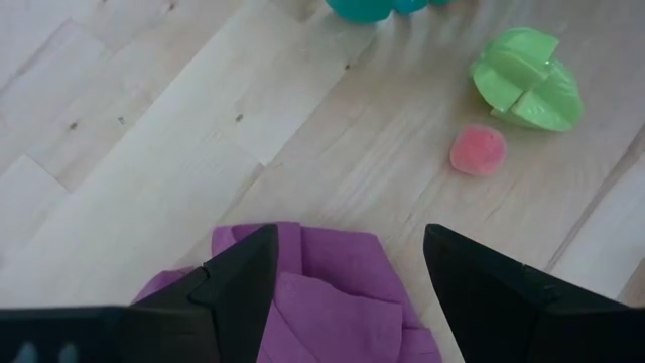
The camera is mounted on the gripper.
| the purple cloth at [344, 319] ahead of fingertips along the gripper's pointing direction | 39 millimeters |
| Camera frame vertical offset sign from the tool axis for the purple cloth at [344, 319] | Down |
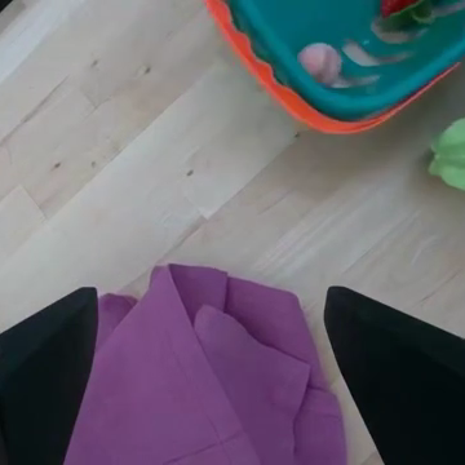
| the purple cloth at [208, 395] ahead of fingertips along the gripper's pointing direction | 88 millimeters |
| Camera frame vertical offset sign from the tool axis for the purple cloth | Down |
